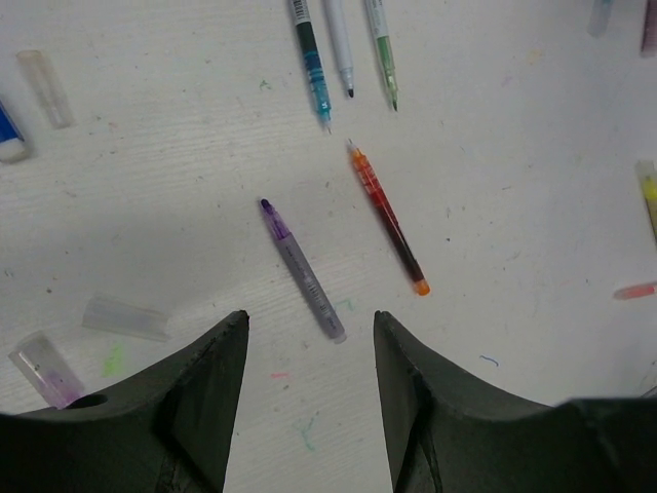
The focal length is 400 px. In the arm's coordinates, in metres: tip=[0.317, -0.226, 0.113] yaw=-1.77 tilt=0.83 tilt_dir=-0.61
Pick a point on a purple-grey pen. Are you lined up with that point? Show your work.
Purple-grey pen: at (288, 247)
Spot straight below the gripper: (250, 274)
Gap right in the picture ≈ 0.023 m
Gap up in the picture ≈ 0.016 m
Picture right, in the arm's axes = (cos(yaw), sin(yaw)) = (cos(-1.77), sin(-1.77)) = (-0.198, -0.980)
Picture up, in the arm's axes = (-sin(yaw), cos(yaw)) = (0.980, -0.198)
Move = gap right · picture right + gap up · picture up = 0.023 · (-0.198, -0.980) + 0.016 · (0.980, -0.198) = (0.011, -0.026) m
New position = tip + move = (0.317, -0.226) + (0.011, -0.026) = (0.328, -0.252) m
Length of the move = √(0.011² + (-0.026)²) = 0.028 m
Lined up (within 0.02 m)? 0.028 ≥ 0.02, so no
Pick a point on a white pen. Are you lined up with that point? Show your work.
White pen: at (341, 55)
Spot straight below the gripper: (250, 274)
Gap right in the picture ≈ 0.057 m
Gap up in the picture ≈ 0.133 m
Picture right, in the arm's axes = (cos(yaw), sin(yaw)) = (cos(-1.77), sin(-1.77)) = (-0.198, -0.980)
Picture up, in the arm's axes = (-sin(yaw), cos(yaw)) = (0.980, -0.198)
Move = gap right · picture right + gap up · picture up = 0.057 · (-0.198, -0.980) + 0.133 · (0.980, -0.198) = (0.119, -0.082) m
New position = tip + move = (0.317, -0.226) + (0.119, -0.082) = (0.436, -0.308) m
Length of the move = √(0.119² + (-0.082)²) = 0.145 m
Lined up (within 0.02 m)? 0.145 ≥ 0.02, so no
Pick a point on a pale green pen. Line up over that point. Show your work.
Pale green pen: at (380, 17)
Spot straight below the gripper: (250, 274)
Gap right in the picture ≈ 0.082 m
Gap up in the picture ≈ 0.159 m
Picture right, in the arm's axes = (cos(yaw), sin(yaw)) = (cos(-1.77), sin(-1.77)) = (-0.198, -0.980)
Picture up, in the arm's axes = (-sin(yaw), cos(yaw)) = (0.980, -0.198)
Move = gap right · picture right + gap up · picture up = 0.082 · (-0.198, -0.980) + 0.159 · (0.980, -0.198) = (0.140, -0.112) m
New position = tip + move = (0.317, -0.226) + (0.140, -0.112) = (0.457, -0.338) m
Length of the move = √(0.140² + (-0.112)²) = 0.179 m
Lined up before the move (within 0.02 m)? 0.179 ≥ 0.02, so no
